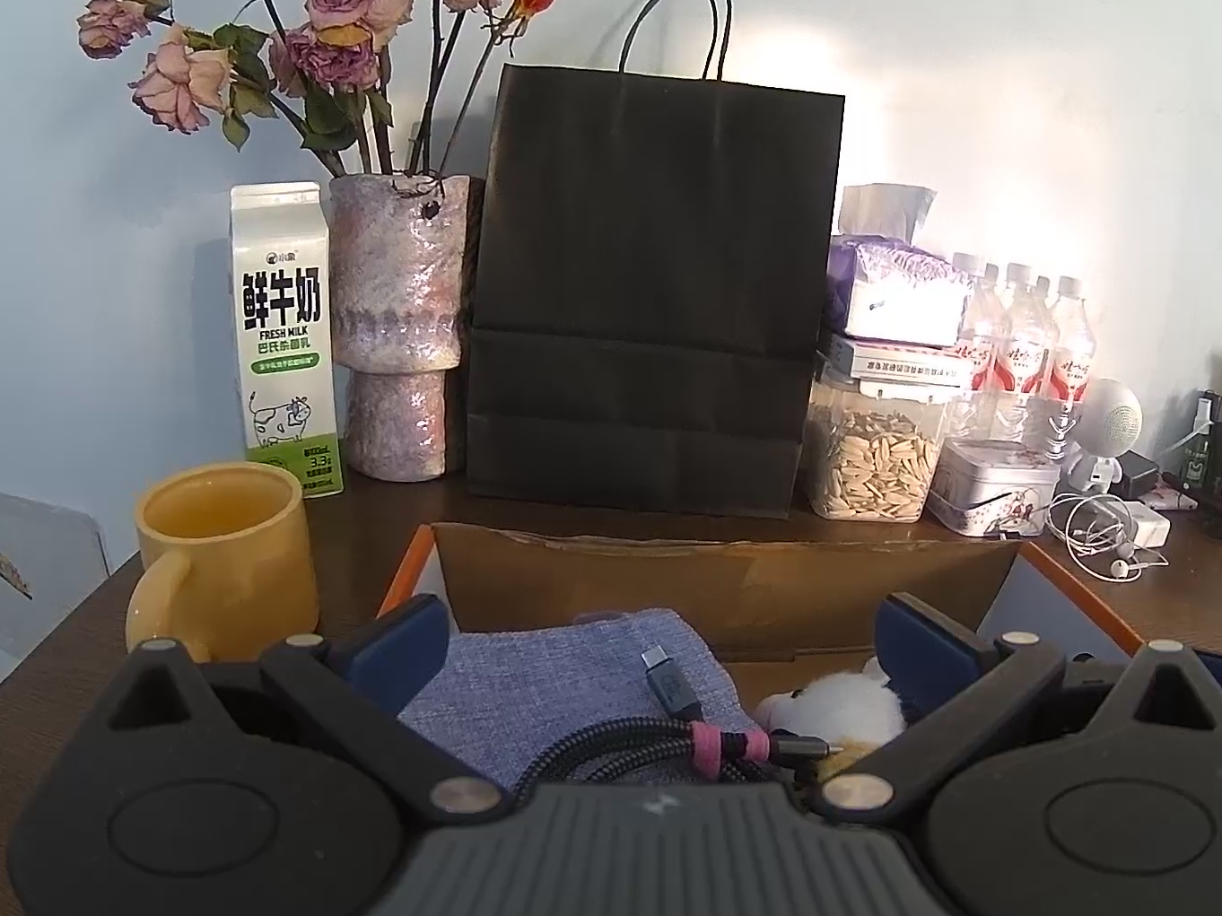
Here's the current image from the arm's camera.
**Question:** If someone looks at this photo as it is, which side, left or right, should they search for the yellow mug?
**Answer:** Left

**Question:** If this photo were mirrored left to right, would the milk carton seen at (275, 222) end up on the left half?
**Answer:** No

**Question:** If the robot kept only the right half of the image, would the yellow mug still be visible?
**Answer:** No

